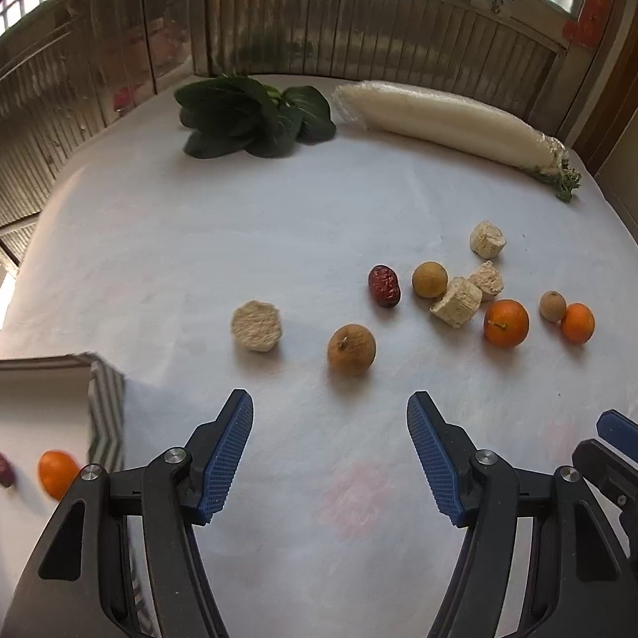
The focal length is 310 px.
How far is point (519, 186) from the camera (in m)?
0.289
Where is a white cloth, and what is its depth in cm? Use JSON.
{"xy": [331, 543], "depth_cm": 12.9}
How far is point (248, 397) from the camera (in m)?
0.114
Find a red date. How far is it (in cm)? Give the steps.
Location: (383, 281)
Opposite edges: (380, 264), (387, 307)
Size in the image = √((387 − 380)² + (307 − 264)²) = 44 px
Real size ≈ 2.8 cm
Distance from the camera = focal length × real size / size in the image = 310 × 2.8 / 44 = 19.7 cm
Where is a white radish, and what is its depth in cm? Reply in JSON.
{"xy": [463, 124], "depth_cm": 26.4}
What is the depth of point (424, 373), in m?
0.176
